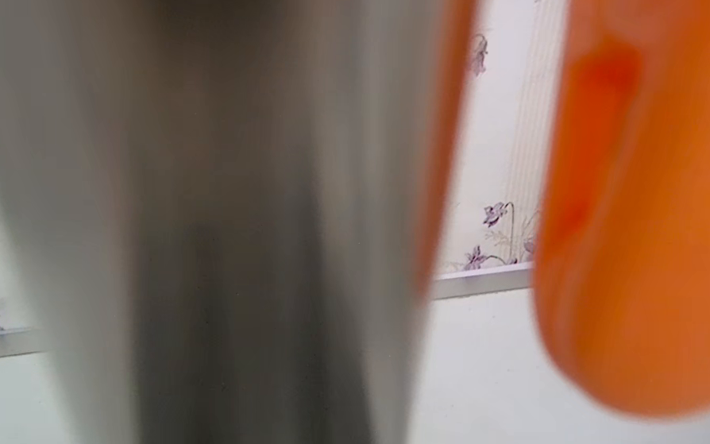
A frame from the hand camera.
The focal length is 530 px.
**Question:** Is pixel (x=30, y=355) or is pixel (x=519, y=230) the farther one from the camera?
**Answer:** pixel (x=519, y=230)

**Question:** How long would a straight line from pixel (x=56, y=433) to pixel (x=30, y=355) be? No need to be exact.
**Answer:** 62 mm

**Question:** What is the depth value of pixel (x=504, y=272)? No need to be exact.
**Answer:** 435 mm

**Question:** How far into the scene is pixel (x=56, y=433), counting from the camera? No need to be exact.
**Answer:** 283 mm

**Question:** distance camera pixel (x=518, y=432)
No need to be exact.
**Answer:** 301 mm

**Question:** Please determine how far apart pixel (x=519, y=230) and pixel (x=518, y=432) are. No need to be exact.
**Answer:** 183 mm

